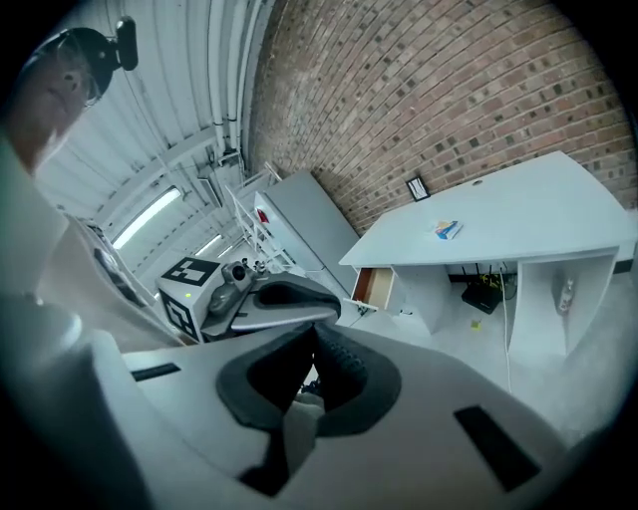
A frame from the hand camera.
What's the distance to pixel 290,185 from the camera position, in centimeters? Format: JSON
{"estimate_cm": 127.6}

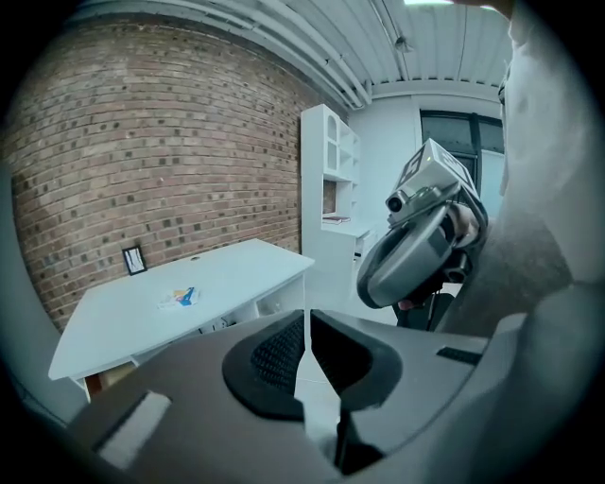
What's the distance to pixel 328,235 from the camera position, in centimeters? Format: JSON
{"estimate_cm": 129.9}

